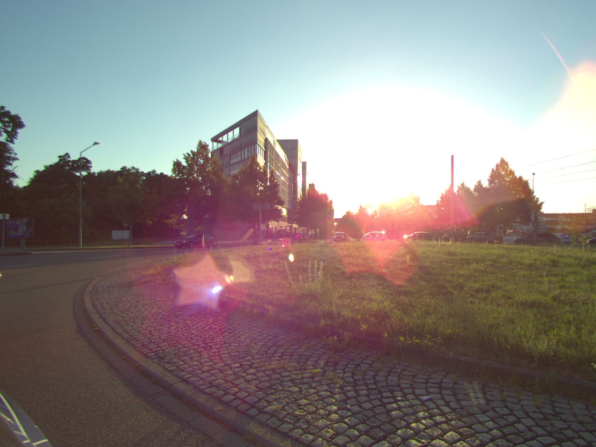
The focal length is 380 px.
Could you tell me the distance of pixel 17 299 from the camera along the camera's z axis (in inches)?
334

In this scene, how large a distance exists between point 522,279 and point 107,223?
274 ft

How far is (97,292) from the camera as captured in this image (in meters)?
8.81

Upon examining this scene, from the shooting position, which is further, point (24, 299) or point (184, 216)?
point (184, 216)

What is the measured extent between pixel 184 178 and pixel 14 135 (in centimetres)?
1872

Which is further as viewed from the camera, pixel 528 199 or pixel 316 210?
pixel 316 210

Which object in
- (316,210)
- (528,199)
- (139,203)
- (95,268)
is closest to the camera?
(95,268)

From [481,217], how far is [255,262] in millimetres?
75932

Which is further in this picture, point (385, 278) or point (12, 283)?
point (12, 283)

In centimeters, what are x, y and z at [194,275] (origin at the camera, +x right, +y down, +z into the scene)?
(-279, 136, 1019)

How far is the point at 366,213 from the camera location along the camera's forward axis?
79.2m

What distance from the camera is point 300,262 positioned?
44.3 ft

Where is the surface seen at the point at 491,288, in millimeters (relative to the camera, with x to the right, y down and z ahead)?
(3740, 1217, 7157)

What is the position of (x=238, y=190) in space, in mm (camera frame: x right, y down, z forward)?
(-8370, -4468, 53043)

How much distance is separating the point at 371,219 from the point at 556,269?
69.7m

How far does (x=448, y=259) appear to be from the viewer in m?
12.7

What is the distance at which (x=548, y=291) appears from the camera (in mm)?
6828

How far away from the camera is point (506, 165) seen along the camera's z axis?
6759cm

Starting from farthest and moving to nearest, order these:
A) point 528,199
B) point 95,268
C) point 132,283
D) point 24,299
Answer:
point 528,199 → point 95,268 → point 132,283 → point 24,299

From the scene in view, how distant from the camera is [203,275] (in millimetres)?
10329

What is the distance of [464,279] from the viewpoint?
8078mm

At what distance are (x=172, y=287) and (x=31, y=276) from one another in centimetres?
761

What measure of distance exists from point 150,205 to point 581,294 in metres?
42.6
